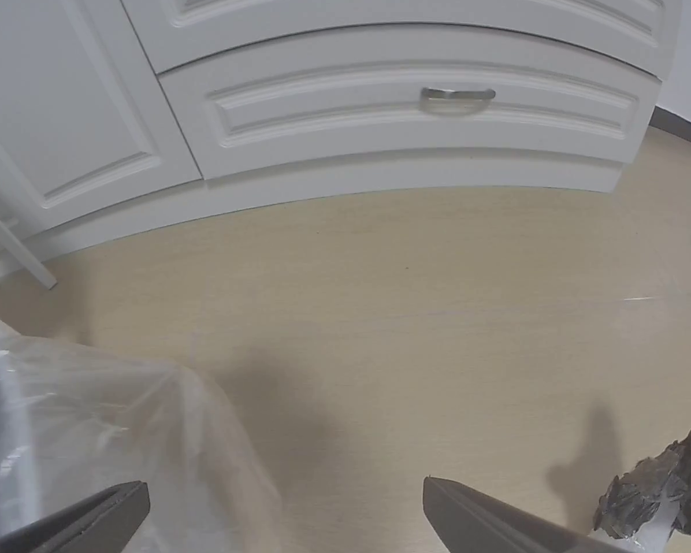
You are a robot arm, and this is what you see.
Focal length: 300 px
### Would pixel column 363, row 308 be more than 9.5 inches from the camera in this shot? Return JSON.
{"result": true}

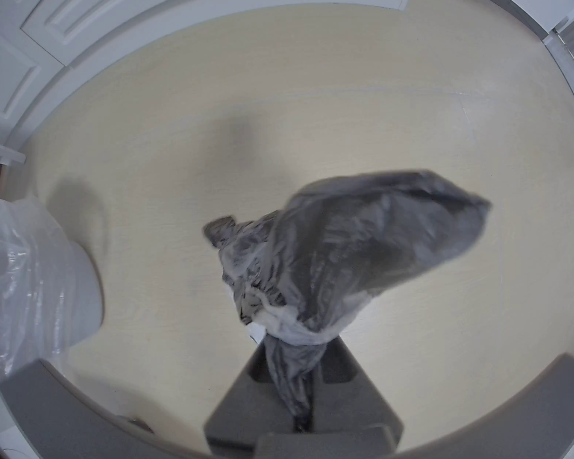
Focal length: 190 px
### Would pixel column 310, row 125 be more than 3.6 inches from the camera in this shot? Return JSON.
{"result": true}

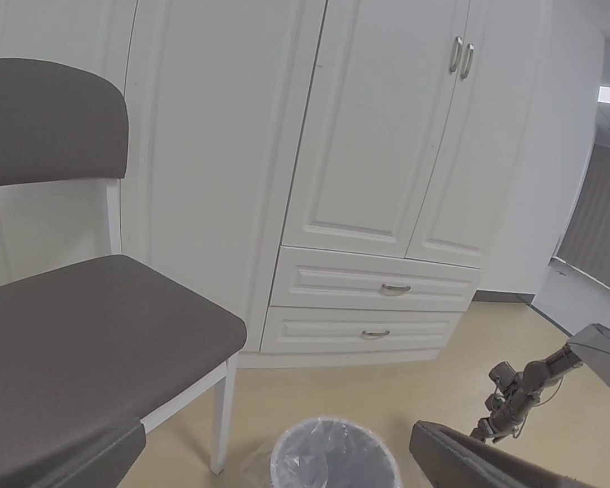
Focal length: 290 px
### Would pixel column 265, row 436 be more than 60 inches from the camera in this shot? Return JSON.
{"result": false}

